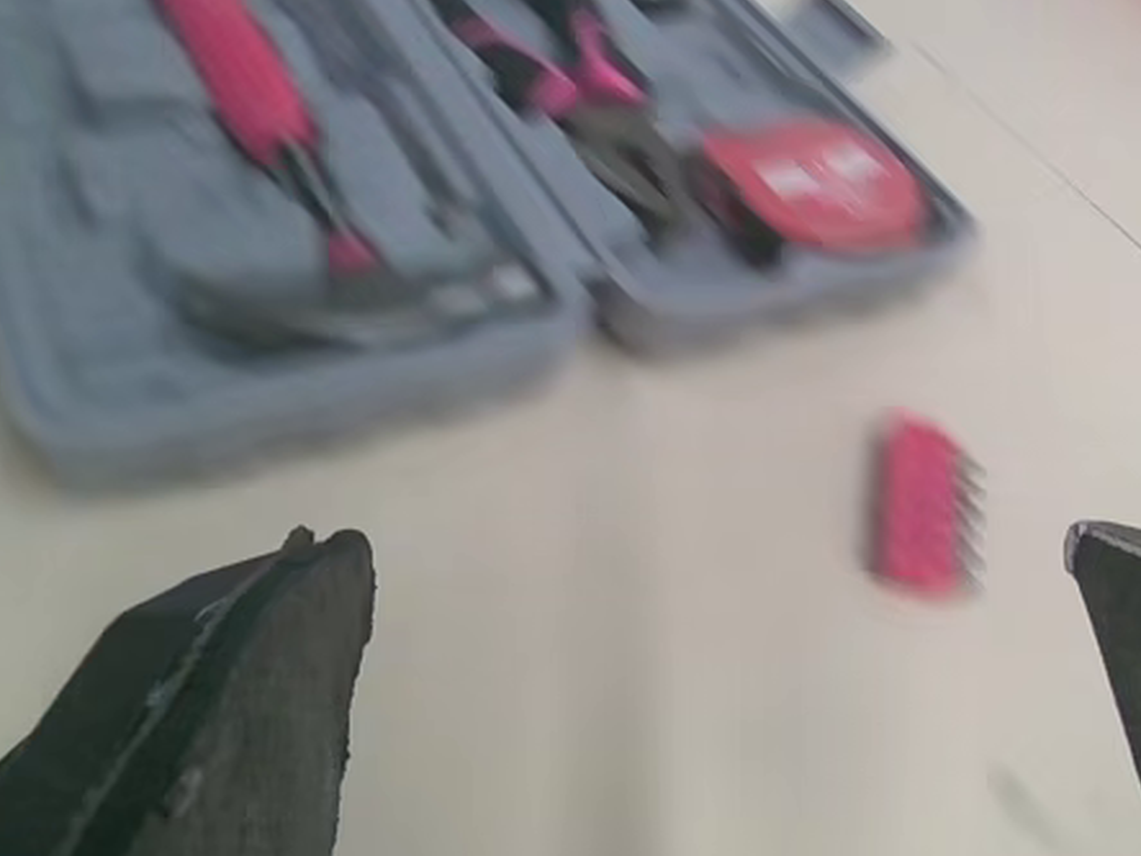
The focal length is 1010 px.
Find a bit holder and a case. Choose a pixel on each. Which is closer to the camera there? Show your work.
Bit holder: pixel (921, 505), depth ≈ 22.9 cm
Case: pixel (222, 163), depth ≈ 25.2 cm
Compare the depths: 22.9 < 25.2
Closer: bit holder
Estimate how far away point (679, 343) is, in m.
0.249
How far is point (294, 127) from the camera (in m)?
0.253
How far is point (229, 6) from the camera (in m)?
0.278
